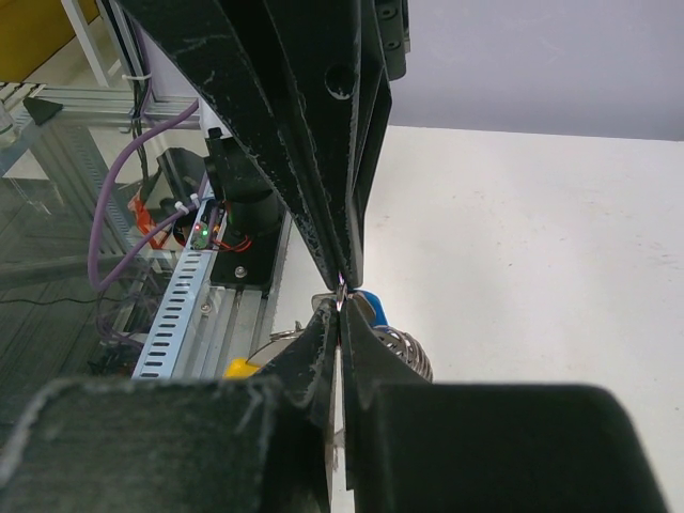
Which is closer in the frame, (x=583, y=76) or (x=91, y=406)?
(x=91, y=406)

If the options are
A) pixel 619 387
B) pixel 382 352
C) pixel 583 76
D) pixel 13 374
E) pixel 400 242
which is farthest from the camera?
pixel 13 374

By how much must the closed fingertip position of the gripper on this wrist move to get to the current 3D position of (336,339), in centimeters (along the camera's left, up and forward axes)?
(0.0, -0.3, -4.2)

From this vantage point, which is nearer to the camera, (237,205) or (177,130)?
(237,205)

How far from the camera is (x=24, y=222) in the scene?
2.364ft

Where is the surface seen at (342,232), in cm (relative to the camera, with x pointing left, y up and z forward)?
(0.0, 0.9, 13.9)

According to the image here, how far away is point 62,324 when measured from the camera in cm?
95.0

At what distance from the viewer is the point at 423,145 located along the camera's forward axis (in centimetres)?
65.6

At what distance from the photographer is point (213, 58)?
98 mm

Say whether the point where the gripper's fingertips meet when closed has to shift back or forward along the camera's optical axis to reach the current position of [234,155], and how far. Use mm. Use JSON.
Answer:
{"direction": "forward", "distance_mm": 266}

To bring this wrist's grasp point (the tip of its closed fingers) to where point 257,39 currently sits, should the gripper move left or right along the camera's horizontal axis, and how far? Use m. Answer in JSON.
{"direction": "left", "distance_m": 0.019}

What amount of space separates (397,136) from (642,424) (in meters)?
0.49

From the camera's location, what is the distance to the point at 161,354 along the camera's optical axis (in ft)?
1.37

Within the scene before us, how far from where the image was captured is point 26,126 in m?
0.66

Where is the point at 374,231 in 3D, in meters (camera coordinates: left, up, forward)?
(-0.040, 0.036, 0.533)

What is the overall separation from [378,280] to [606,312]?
0.26m

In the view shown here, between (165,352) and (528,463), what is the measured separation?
442mm

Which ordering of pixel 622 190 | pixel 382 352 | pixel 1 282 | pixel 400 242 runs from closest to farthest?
pixel 382 352, pixel 400 242, pixel 622 190, pixel 1 282

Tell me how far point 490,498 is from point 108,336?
3.435 feet

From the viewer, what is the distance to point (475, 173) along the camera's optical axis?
0.61 meters

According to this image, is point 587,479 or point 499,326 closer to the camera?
point 587,479

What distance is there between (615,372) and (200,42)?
470 millimetres

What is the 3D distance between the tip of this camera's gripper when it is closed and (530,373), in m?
0.34

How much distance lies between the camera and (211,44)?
9.5 cm

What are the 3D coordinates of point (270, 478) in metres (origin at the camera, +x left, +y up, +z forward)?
(0.006, -0.017, 0.032)

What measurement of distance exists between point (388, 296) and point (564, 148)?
0.42m

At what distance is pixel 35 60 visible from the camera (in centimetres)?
231.3
